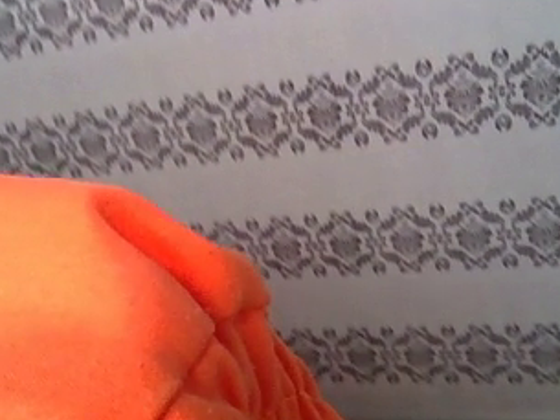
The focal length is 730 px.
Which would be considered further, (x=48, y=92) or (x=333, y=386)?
(x=333, y=386)

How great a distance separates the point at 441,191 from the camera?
2.233 feet

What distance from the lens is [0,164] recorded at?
76.5 centimetres

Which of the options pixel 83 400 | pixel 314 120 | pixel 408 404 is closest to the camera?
pixel 83 400

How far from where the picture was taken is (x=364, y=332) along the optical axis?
76.0 centimetres

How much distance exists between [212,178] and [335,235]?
0.133 m

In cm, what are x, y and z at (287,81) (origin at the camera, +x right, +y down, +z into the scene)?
(0.5, -11.5, 66.5)

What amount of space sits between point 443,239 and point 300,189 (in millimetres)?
141

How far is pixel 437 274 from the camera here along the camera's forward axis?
716 mm

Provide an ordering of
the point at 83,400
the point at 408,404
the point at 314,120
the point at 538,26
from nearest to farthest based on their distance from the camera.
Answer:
the point at 83,400
the point at 538,26
the point at 314,120
the point at 408,404

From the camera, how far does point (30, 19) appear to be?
68.6 centimetres

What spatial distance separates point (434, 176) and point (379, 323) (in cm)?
16.9

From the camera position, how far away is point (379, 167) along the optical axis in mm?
681

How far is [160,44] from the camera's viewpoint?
0.672m

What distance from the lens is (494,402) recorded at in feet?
2.503

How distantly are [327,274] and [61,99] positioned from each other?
321 mm

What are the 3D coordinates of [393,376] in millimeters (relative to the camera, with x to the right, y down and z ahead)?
(119, 177, 775)

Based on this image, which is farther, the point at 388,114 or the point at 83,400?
the point at 388,114

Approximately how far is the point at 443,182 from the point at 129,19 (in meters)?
0.323

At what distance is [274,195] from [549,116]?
0.249 m

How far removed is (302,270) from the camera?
74.5 centimetres

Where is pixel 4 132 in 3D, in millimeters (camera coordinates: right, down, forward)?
(-293, -83, 746)
